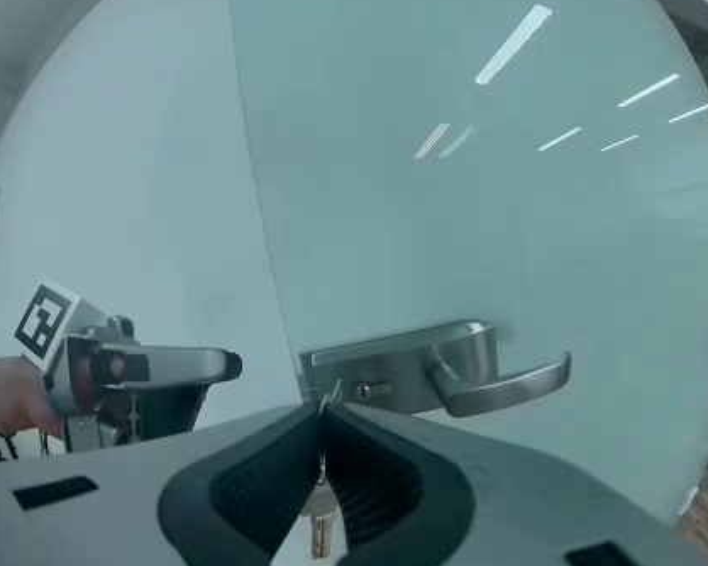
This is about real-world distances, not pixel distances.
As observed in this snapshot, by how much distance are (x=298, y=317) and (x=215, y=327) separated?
190mm

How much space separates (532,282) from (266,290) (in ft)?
1.024

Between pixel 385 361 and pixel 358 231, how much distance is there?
0.375ft

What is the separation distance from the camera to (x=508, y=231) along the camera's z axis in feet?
0.745

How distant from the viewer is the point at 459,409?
0.549 feet

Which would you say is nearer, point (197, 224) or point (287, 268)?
point (287, 268)

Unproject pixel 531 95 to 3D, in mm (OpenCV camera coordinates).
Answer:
(201, -201, 217)

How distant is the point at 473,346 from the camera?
0.701 ft

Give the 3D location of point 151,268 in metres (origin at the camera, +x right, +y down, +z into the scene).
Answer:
(-0.326, -0.021, 0.339)

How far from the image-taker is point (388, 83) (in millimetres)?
216

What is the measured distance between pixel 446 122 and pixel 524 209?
0.112 m

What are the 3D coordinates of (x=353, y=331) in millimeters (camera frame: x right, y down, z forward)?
(0, 44, 231)

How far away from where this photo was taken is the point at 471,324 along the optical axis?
224 mm

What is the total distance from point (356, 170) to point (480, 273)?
147mm

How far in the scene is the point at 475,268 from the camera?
0.749 feet

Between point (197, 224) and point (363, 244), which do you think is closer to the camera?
point (363, 244)

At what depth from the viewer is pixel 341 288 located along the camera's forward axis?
0.744 feet

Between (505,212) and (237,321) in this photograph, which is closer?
(505,212)

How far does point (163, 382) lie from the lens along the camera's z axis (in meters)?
0.146

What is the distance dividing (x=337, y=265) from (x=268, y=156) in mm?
123

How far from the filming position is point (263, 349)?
33.3 centimetres
